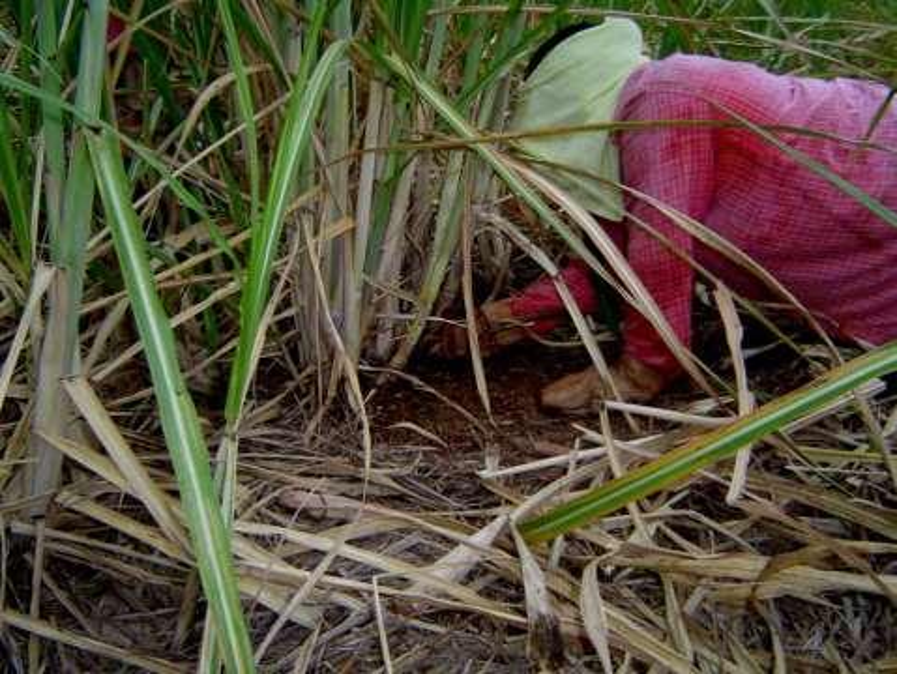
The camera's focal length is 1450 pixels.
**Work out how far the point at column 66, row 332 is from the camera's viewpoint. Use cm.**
196.4

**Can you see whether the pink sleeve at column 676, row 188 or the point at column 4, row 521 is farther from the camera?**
pink sleeve at column 676, row 188

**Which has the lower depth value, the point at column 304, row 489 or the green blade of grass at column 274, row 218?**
green blade of grass at column 274, row 218

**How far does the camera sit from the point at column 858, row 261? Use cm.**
245.7

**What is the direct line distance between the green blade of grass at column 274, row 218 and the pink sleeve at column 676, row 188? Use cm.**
90.0

